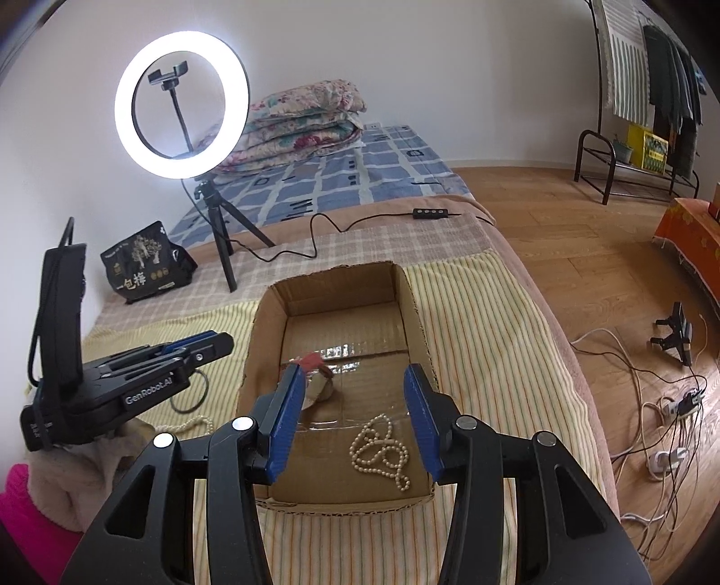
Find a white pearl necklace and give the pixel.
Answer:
[380,446]

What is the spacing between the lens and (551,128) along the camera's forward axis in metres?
1.187

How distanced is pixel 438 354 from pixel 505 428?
11.1cm

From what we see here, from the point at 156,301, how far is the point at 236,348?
310 millimetres

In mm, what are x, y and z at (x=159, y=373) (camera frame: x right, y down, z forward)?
(-105, 40, 119)

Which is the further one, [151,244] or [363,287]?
[151,244]

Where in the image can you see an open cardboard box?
(333, 275)

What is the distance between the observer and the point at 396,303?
0.351 m

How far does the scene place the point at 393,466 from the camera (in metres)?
0.212

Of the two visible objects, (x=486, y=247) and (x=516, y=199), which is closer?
(x=486, y=247)

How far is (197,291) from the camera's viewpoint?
48.5 cm

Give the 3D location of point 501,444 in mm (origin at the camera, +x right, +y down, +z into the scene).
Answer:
(43, 42, 64)

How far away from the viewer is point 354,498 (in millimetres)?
199

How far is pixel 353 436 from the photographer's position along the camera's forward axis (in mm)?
244

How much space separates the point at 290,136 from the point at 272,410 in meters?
1.175

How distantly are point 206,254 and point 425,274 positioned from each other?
50.4cm

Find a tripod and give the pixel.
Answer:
[180,117]

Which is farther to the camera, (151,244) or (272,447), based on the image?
(151,244)

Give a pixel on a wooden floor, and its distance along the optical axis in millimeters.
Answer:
(563, 252), 824 millimeters

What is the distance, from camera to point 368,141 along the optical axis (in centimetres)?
111.3

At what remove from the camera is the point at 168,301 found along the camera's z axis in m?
0.486
